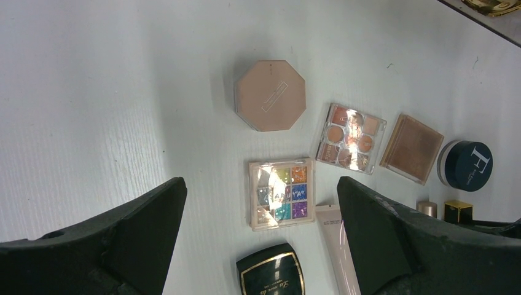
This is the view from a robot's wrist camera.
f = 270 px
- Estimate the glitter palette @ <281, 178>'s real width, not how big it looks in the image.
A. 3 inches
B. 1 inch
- A
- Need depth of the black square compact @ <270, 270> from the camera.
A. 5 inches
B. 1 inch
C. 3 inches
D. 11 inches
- D
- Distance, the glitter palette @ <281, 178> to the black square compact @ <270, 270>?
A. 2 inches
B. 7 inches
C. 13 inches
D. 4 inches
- D
